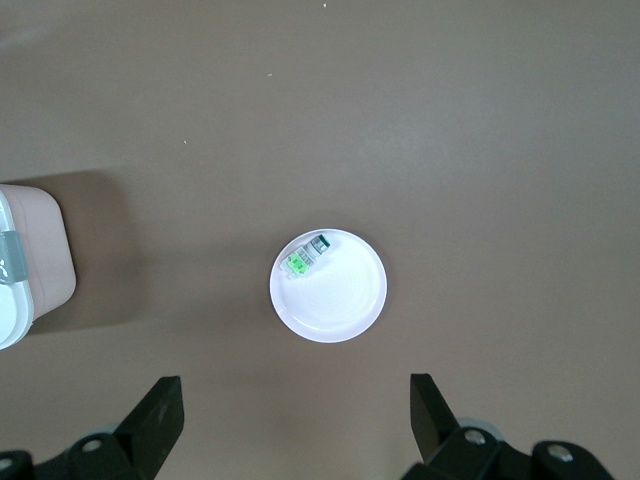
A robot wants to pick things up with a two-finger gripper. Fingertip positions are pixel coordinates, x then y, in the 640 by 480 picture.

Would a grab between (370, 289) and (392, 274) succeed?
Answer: No

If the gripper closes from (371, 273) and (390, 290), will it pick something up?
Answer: No

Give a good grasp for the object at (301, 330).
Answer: [[265, 279], [285, 280]]

